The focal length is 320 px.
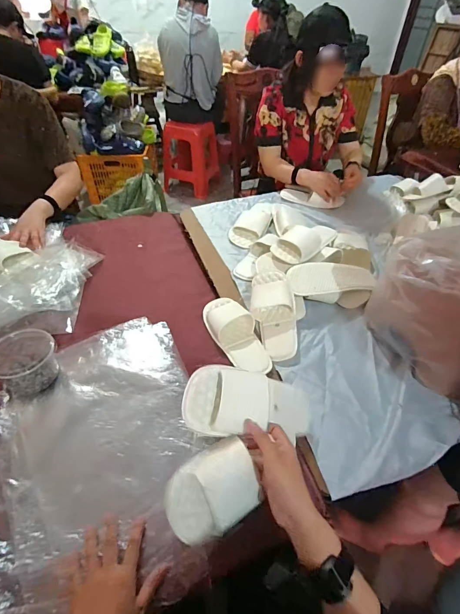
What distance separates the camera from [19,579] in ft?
1.418

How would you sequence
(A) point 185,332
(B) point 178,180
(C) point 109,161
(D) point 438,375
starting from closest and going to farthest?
(D) point 438,375 → (A) point 185,332 → (C) point 109,161 → (B) point 178,180

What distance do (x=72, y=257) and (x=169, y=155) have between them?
1652mm

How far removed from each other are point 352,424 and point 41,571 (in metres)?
0.518

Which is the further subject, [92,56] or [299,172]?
[92,56]

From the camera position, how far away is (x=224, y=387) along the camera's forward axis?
0.486 meters

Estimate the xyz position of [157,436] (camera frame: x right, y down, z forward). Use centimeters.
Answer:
(-12.8, 22.7, 57.2)

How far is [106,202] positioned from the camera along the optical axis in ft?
4.392

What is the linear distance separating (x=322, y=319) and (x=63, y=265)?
65.5 cm

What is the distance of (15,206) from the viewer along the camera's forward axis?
1142mm

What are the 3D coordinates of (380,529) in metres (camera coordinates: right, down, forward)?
(0.400, 0.591, 0.863)

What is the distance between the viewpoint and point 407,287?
57.0cm

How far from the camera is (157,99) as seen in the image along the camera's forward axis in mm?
2426

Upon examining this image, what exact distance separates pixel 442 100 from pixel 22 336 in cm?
156.2

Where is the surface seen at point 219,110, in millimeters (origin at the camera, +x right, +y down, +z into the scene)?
(-78, -1459, 2368)

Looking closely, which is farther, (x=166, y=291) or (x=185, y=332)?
(x=166, y=291)

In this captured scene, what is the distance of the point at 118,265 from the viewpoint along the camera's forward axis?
2.923 ft

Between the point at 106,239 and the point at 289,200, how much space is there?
63.1 centimetres

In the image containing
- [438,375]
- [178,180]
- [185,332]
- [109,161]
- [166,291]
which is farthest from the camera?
[178,180]

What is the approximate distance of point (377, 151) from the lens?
61.03 inches

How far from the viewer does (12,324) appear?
0.733m

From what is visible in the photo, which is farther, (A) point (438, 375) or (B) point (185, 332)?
(B) point (185, 332)

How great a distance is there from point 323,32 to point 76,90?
5.826ft
